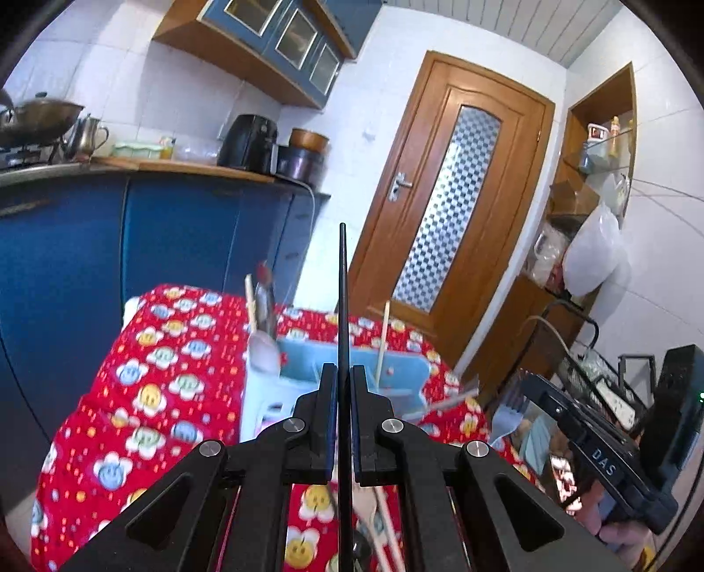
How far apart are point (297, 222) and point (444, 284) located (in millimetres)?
900

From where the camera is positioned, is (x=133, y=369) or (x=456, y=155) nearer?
(x=133, y=369)

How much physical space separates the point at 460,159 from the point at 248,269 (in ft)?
4.17

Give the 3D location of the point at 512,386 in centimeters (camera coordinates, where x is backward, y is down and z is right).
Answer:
(-18.3, 6.9, 13.4)

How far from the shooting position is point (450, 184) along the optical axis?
1.35 m

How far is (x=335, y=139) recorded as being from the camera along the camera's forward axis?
1.44m

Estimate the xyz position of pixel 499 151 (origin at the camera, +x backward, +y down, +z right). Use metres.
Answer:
(-1.198, -0.857, 0.876)

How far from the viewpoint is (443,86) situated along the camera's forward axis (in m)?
1.16

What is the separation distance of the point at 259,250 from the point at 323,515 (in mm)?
1103

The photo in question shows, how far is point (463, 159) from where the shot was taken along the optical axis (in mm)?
1285

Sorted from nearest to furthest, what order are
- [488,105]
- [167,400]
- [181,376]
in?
[167,400] → [181,376] → [488,105]

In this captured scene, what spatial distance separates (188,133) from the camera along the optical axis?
92.1 cm

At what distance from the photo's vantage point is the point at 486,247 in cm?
139.0

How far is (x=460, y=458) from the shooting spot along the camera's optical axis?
6.7 centimetres

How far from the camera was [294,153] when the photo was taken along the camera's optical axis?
1.28 m

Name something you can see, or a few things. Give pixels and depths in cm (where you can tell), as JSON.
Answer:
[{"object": "wooden chopstick", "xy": [251, 303], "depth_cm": 21.5}, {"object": "thin black utensil", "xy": [343, 286]}, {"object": "wooden door", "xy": [461, 198], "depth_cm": 135.9}, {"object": "grey fork", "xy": [505, 413], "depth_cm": 18.0}, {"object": "pale blue utensil box", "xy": [408, 375], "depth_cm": 30.3}, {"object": "red tablecloth", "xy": [154, 396], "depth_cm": 23.3}]

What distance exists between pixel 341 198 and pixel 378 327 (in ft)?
3.86

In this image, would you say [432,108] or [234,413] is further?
[432,108]
